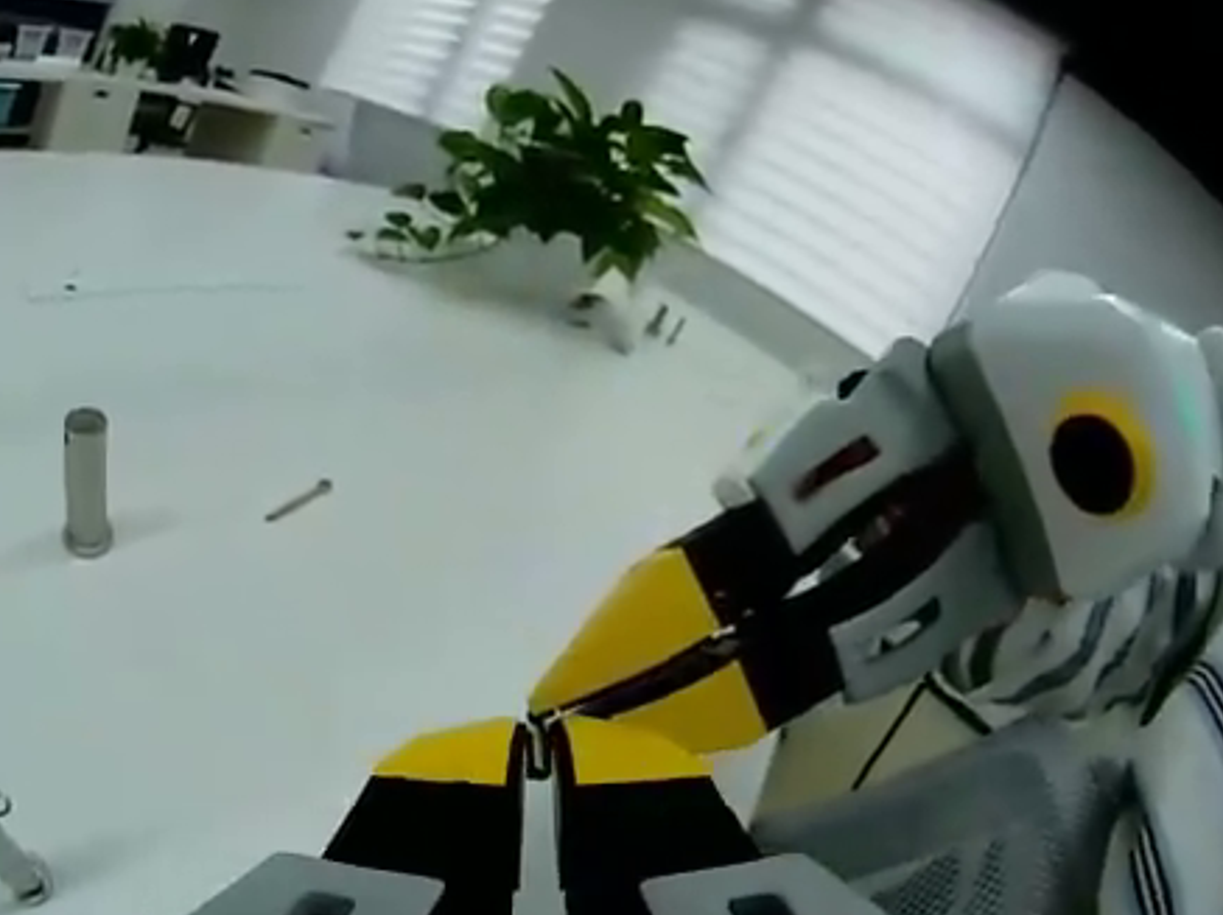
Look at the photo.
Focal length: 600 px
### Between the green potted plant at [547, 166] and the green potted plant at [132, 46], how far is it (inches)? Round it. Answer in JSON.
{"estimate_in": 112}

